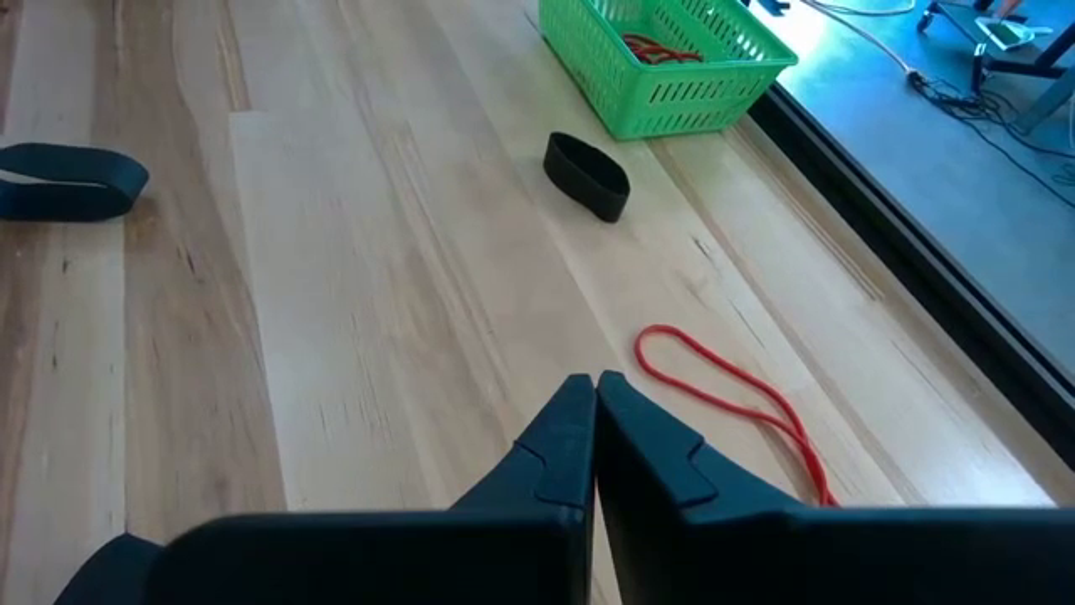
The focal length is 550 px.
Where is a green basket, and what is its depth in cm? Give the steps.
Location: (669, 98)
Edge pixels: (568, 69), (781, 69)
Size in the image = 781 - 568 = 213 px
True size ≈ 12.6 cm
Distance from the camera = focal length * true size / size in the image = 550 * 12.6 / 213 = 32.5 cm
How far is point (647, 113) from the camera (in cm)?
30.7
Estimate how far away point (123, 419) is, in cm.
18.0
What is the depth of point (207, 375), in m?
0.195
